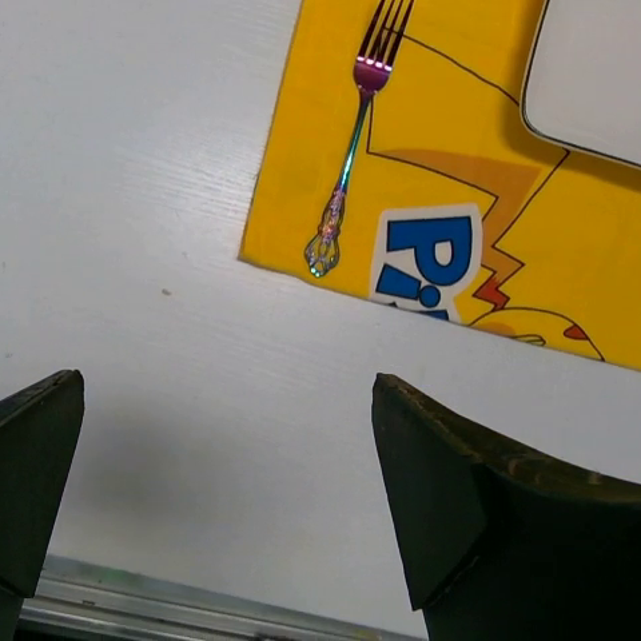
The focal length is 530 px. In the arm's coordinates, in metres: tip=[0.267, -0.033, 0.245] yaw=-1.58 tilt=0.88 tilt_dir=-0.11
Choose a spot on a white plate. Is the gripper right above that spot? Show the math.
White plate: pixel (613, 80)
Where the gripper would land: (198, 346)
Gap right in the image ~ 0.300 m
Gap up in the image ~ 0.196 m
Image right, in the arm's axes = (cos(yaw), sin(yaw)) = (cos(-1.58), sin(-1.58)) = (-0.009, -1.000)
Image up, in the arm's axes = (-sin(yaw), cos(yaw)) = (1.000, -0.009)
Move = gap right * image right + gap up * image up = 0.300 * (-0.009, -1.000) + 0.196 * (1.000, -0.009) = (0.193, -0.302) m
New position = tip + move = (0.267, -0.033) + (0.193, -0.302) = (0.460, -0.335) m
Length of the move = sqrt(0.193**2 + (-0.302)**2) = 0.358 m
Lined up (within 0.02 m)? 0.358 >= 0.02, so no
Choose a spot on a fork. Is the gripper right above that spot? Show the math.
Fork: pixel (349, 155)
Where the gripper would land: (198, 346)
Gap right in the image ~ 0.108 m
Gap up in the image ~ 0.139 m
Image right, in the arm's axes = (cos(yaw), sin(yaw)) = (cos(-1.58), sin(-1.58)) = (-0.009, -1.000)
Image up, in the arm's axes = (-sin(yaw), cos(yaw)) = (1.000, -0.009)
Move = gap right * image right + gap up * image up = 0.108 * (-0.009, -1.000) + 0.139 * (1.000, -0.009) = (0.138, -0.109) m
New position = tip + move = (0.267, -0.033) + (0.138, -0.109) = (0.405, -0.142) m
Length of the move = sqrt(0.138**2 + (-0.109)**2) = 0.176 m
Lined up (within 0.02 m)? 0.176 >= 0.02, so no
